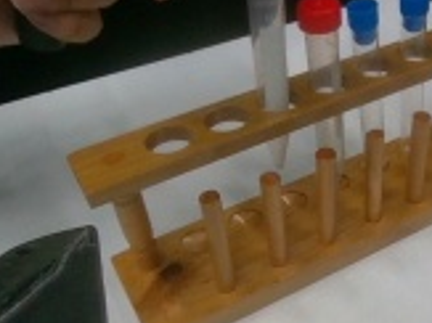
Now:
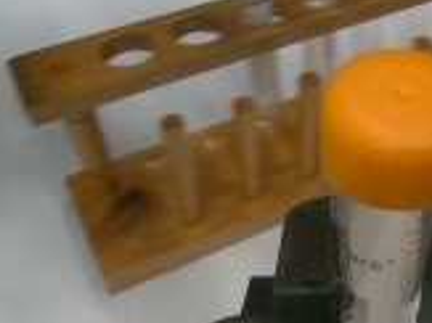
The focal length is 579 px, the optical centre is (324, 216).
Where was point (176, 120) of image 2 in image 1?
[213, 194]
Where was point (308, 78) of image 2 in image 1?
[325, 152]
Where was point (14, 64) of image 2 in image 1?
[72, 158]
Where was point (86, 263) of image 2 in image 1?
out of view
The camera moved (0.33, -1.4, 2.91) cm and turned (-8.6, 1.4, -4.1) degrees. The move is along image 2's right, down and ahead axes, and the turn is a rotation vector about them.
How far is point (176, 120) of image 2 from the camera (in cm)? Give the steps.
Same point in image 1: (213, 194)
Lens distortion: small
Without the rotation = (213, 194) rotated by (8.6, -1.4, 4.1) degrees = (201, 97)
Shift in x = 201 − 176 = 25 px
Pixels from centre = 201 − 324 = -123 px
Depth = (focal length × move right − pixels from centre × move ahead) / shift = (579 × 0.33 − (-123) × 2.91) / 25 = (191.07 − (-357.93)) / 25 = 549 / 25 = 22.0 cm
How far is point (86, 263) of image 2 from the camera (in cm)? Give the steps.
Same point in image 1: out of view, so can't triangulate
Depth ≈ 26.7 cm
